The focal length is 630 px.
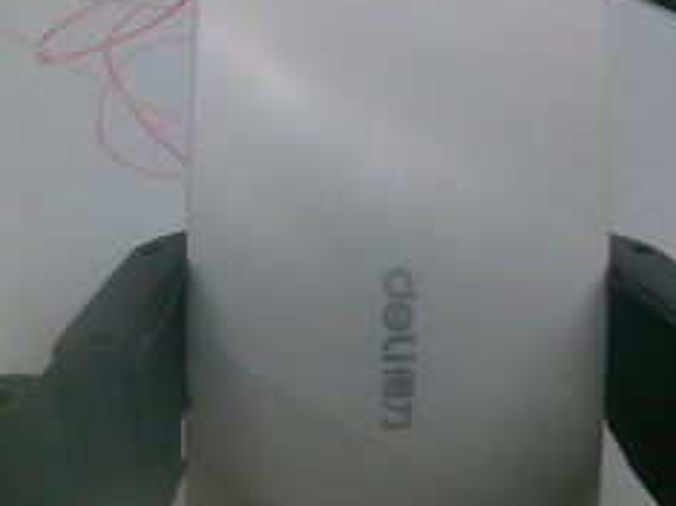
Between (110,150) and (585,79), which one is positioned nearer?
(585,79)

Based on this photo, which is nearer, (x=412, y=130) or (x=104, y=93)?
(x=412, y=130)

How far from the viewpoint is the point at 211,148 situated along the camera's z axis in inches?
3.48

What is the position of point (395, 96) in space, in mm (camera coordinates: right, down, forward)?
(8, -22, 86)

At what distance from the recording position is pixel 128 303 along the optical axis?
78 millimetres

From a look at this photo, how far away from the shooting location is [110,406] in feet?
0.229

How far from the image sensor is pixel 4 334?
196mm

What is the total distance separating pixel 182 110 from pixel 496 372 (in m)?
0.148

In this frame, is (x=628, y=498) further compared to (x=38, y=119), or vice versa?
(x=38, y=119)

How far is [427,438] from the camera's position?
85 millimetres

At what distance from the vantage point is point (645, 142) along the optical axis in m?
0.167

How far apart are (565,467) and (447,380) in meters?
0.021

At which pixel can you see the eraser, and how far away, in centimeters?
[398,248], 8.5 centimeters

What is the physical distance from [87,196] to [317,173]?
13.9cm

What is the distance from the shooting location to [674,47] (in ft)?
0.557

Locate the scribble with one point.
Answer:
[99, 33]

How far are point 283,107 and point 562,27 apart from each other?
0.041m

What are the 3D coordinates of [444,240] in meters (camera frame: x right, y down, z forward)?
(0.014, -0.002, 0.085)

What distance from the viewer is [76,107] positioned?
20.7cm
